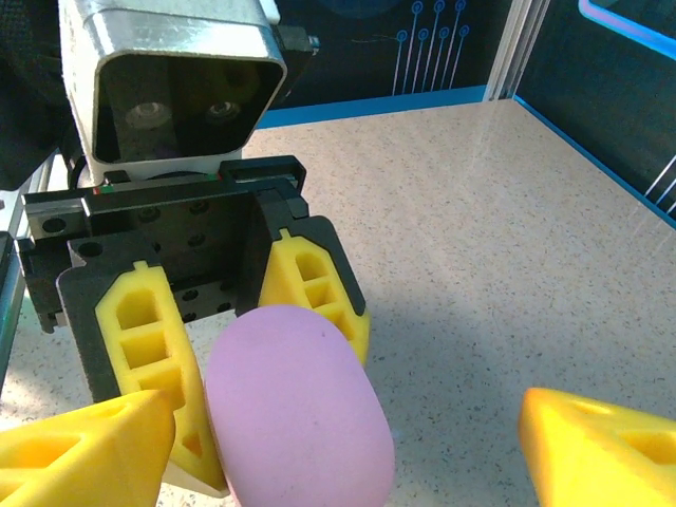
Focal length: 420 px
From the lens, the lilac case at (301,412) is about 4 inches away.
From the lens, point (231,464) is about 3 inches away.
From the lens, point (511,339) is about 15 inches away.
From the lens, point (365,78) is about 26 inches away.
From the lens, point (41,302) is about 5 inches away.
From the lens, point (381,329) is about 15 inches away.
